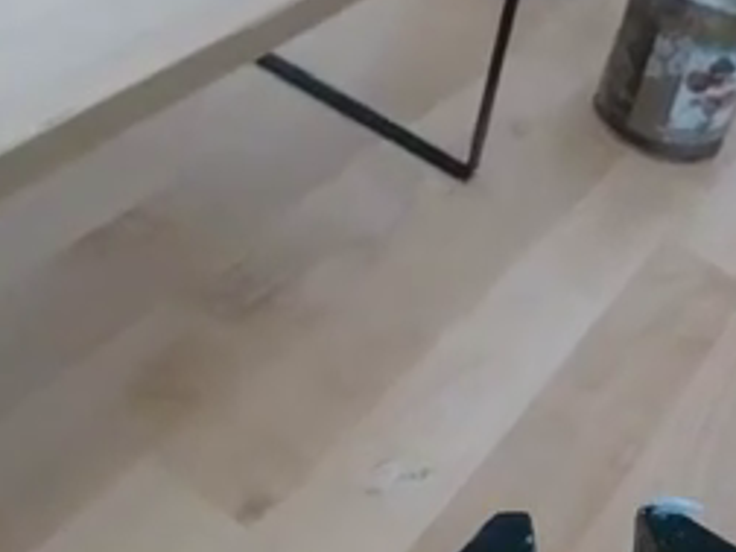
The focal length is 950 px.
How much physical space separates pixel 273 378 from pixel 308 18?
0.14 m

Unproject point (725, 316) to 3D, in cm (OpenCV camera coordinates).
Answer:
(16.5, 1.8, 42.1)

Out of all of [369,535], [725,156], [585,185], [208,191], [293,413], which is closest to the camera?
[369,535]

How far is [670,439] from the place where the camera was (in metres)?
0.37

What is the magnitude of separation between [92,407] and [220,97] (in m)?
0.20

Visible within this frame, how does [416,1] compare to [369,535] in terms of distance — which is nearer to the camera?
[369,535]

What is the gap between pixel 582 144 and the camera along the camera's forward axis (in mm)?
502

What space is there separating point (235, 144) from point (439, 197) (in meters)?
0.10

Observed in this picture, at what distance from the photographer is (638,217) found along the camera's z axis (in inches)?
18.32

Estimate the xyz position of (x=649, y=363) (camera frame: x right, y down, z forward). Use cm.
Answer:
(12.2, 3.7, 39.6)

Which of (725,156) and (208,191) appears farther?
(725,156)

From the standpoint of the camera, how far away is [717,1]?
45.1 centimetres

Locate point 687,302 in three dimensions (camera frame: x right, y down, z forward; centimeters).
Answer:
(14.9, 1.2, 42.6)

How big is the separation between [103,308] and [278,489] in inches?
4.16

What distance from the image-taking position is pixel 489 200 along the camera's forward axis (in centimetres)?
45.9

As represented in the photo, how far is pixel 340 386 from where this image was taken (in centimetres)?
36.7

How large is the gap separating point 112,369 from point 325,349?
80 millimetres

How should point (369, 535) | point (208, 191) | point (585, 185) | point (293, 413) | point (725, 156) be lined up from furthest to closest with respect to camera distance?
point (725, 156), point (585, 185), point (208, 191), point (293, 413), point (369, 535)

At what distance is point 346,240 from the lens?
1.399ft

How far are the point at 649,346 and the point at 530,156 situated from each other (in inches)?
5.18

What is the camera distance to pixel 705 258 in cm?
45.0

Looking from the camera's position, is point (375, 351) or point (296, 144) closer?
point (375, 351)

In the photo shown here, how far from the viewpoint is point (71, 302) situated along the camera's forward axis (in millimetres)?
382
